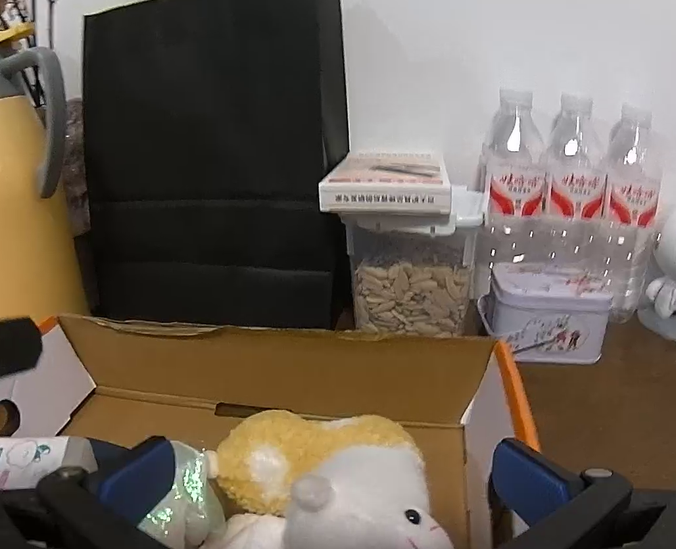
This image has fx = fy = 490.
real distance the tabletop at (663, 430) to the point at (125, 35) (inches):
22.6
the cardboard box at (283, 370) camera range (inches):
12.5
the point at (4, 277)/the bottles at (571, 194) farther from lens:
bottles at (571, 194)
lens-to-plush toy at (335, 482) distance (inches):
6.3
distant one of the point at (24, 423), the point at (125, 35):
point at (125, 35)
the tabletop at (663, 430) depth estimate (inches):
11.5
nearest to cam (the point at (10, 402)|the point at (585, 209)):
point at (10, 402)
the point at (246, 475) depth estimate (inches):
8.2
